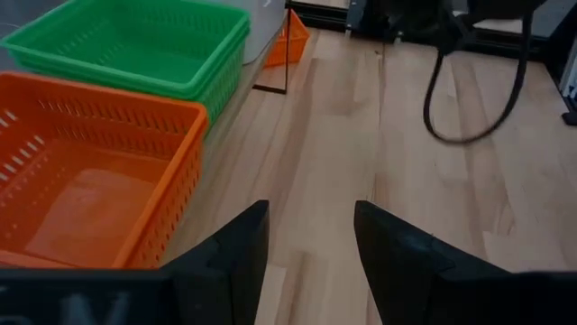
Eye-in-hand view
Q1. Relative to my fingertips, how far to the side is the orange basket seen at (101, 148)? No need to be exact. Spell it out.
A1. seventeen centimetres to the left

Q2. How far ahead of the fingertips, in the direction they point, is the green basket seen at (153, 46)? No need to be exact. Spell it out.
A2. twenty-three centimetres

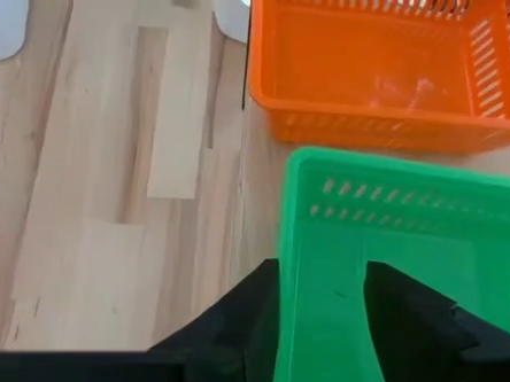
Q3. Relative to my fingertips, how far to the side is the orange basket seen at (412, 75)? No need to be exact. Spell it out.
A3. eleven centimetres to the right

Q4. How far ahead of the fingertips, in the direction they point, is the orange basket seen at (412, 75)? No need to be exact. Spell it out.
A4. thirty centimetres

